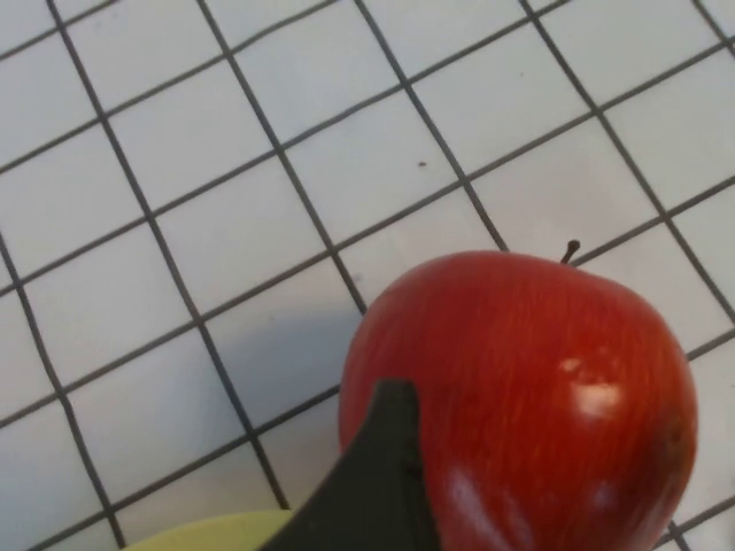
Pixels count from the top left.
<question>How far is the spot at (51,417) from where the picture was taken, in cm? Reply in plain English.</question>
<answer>Somewhere near 22.5 cm.</answer>
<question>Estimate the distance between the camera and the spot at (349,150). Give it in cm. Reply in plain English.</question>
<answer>23.7 cm.</answer>
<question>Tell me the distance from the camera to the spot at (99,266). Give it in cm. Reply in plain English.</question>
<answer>Its depth is about 23.6 cm.</answer>
